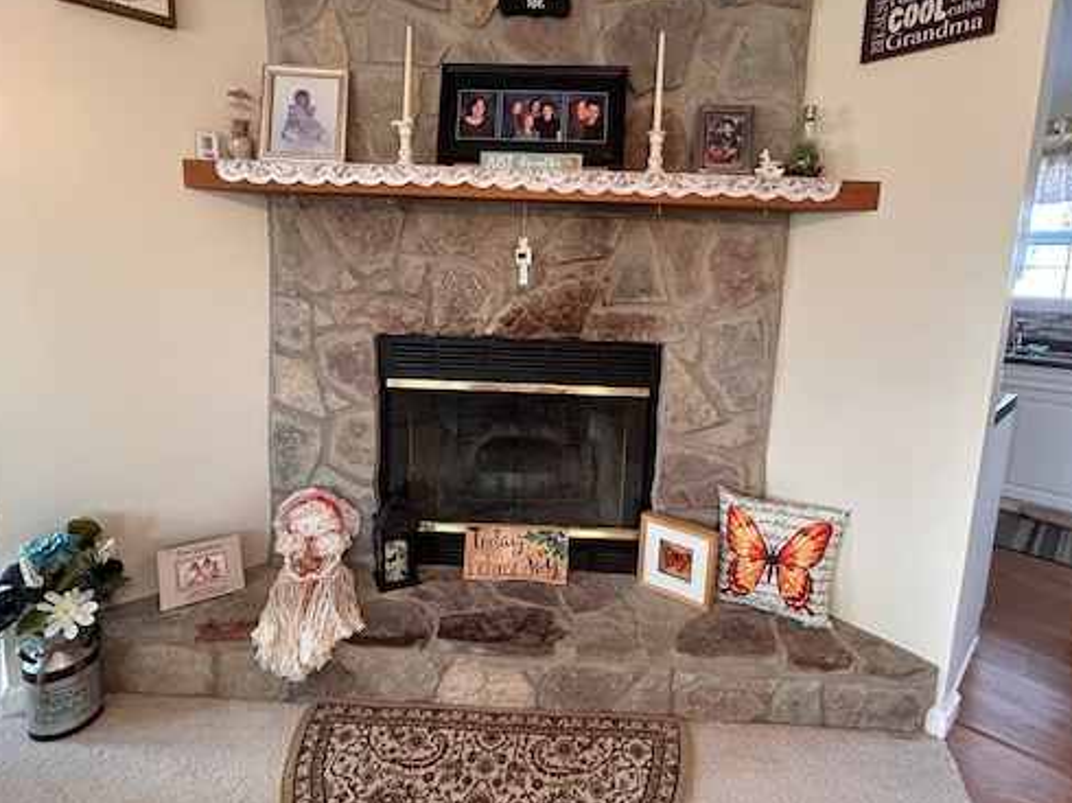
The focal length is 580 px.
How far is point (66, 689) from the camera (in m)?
1.469
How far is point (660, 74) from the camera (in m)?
1.568
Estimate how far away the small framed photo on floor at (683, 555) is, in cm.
185.3
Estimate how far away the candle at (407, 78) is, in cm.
159.1
